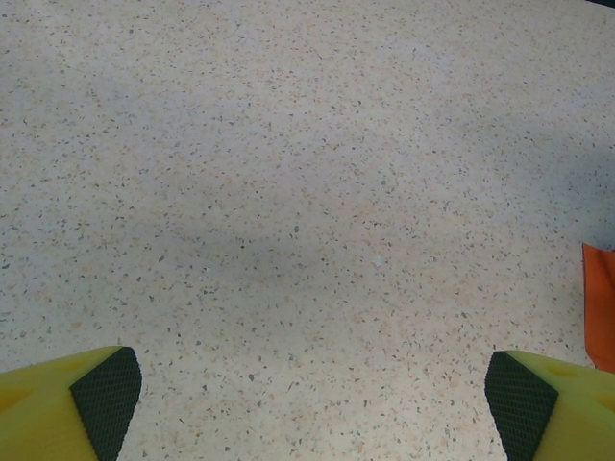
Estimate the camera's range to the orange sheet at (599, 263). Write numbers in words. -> thirty centimetres
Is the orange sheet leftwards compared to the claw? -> no
